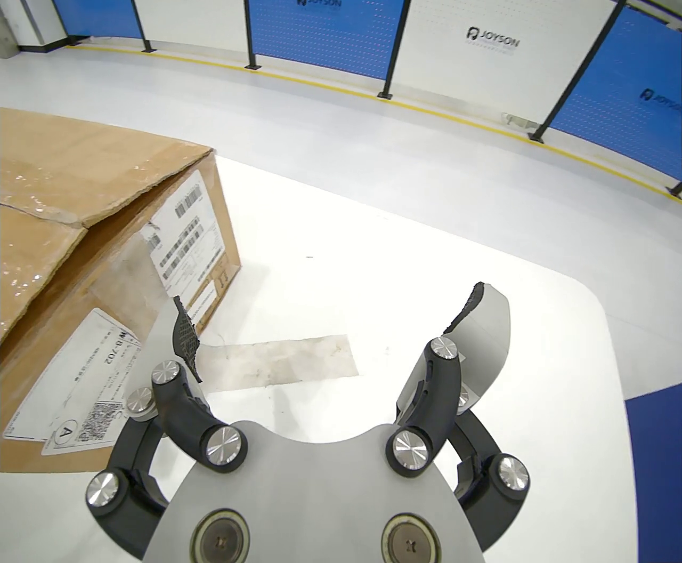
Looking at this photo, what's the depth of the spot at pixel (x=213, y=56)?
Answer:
~2.685 m.
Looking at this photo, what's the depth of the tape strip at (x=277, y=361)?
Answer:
~0.272 m.
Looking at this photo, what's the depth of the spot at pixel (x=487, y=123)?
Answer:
~2.328 m.
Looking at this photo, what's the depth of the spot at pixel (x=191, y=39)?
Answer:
~2.609 m.
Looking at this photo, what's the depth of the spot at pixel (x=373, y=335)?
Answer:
~0.300 m.
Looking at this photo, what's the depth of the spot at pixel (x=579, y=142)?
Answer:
~2.191 m.
